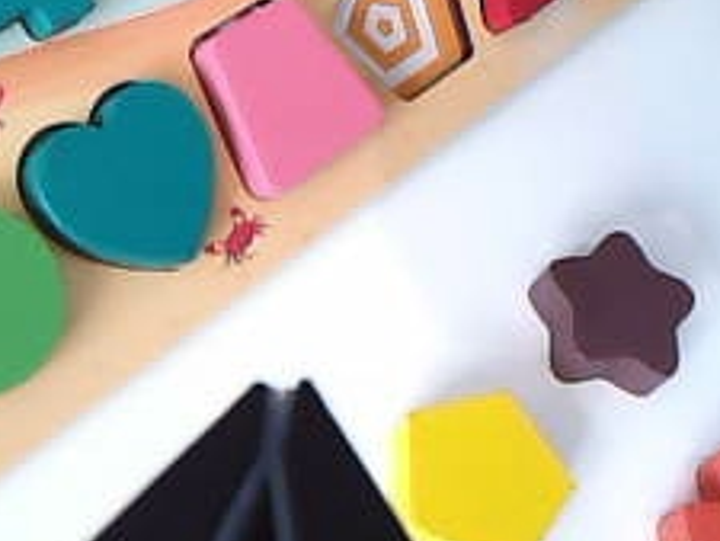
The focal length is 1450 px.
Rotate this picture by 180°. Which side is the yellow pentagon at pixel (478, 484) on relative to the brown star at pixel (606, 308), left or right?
Right
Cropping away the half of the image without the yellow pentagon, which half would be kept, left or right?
Right
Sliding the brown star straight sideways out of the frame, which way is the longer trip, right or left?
Left
